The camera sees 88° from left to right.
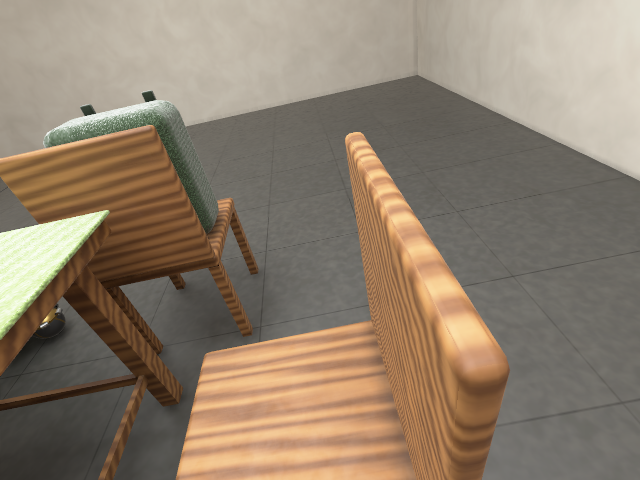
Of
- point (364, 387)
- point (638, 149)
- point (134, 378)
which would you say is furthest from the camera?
point (638, 149)

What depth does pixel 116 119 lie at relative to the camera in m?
1.084

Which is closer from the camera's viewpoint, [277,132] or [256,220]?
[256,220]

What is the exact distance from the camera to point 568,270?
1.486 m

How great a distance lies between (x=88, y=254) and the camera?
0.903 metres

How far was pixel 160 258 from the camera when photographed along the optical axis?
1.206m

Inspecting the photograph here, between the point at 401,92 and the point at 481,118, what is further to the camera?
the point at 401,92

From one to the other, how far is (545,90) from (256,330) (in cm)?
272.8

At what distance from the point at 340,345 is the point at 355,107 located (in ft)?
13.141

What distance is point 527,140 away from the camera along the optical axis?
259.9 cm

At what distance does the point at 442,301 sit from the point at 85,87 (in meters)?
6.171

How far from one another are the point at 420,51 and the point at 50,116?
18.389 feet

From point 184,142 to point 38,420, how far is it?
4.304ft

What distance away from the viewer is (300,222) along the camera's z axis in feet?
7.372

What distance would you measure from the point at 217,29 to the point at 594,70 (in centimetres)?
439.6

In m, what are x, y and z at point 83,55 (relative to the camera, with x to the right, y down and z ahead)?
(-3.284, -2.562, 4.564)

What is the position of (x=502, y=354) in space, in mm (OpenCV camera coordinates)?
(114, 72, 205)

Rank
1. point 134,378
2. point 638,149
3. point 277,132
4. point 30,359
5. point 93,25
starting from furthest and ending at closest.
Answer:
point 93,25 → point 277,132 → point 638,149 → point 30,359 → point 134,378

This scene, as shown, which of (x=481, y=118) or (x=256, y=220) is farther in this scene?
(x=481, y=118)

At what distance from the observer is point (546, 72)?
8.064 ft

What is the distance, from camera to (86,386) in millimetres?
1193

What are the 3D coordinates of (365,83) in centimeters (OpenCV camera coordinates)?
(70.6, -242.8, 509.9)

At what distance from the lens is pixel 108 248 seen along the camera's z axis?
1162mm
